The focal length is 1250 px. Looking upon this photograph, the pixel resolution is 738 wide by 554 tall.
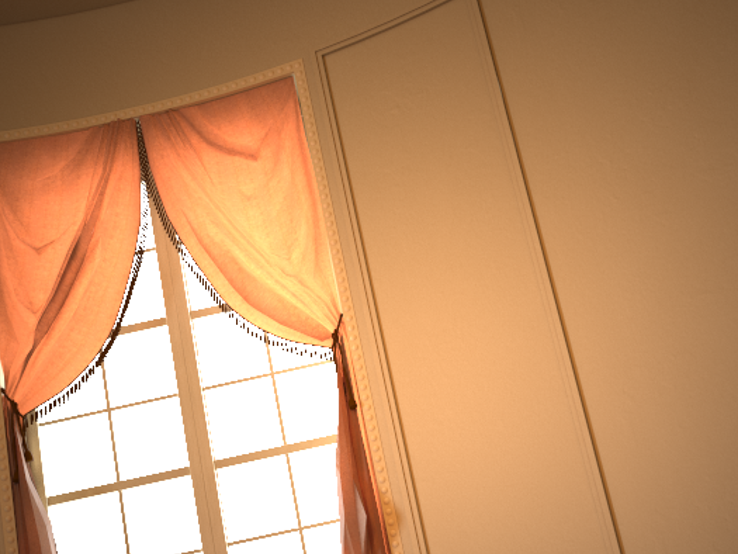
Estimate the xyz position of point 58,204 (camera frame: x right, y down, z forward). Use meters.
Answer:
(-1.22, -0.28, 4.98)

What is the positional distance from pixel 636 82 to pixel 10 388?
8.24 ft

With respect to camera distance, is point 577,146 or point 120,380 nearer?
point 577,146

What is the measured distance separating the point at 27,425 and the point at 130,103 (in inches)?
54.1

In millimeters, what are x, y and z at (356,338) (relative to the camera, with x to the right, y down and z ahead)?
(-46, 224, 4553)

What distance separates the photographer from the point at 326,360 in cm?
483

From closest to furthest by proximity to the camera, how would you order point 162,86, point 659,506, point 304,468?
1. point 659,506
2. point 304,468
3. point 162,86

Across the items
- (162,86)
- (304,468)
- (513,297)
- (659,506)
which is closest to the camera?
(659,506)

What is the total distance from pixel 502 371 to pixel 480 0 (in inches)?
56.0

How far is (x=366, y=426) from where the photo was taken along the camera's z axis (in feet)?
14.5

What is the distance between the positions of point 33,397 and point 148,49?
1.51 meters

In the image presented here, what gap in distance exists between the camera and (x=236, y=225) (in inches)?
192

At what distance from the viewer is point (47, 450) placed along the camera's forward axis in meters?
4.82

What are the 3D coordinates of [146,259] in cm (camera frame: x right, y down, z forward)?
(-89, -7, 507)

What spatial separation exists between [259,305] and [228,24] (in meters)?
1.24

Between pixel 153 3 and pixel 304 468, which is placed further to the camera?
pixel 153 3

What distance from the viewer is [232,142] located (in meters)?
4.97

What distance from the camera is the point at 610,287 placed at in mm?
4172

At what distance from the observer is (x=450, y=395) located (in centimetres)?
435

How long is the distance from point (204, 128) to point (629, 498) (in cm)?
224

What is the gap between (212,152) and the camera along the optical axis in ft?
16.4

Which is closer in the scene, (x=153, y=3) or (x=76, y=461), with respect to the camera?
(x=76, y=461)

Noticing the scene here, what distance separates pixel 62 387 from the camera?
15.4ft
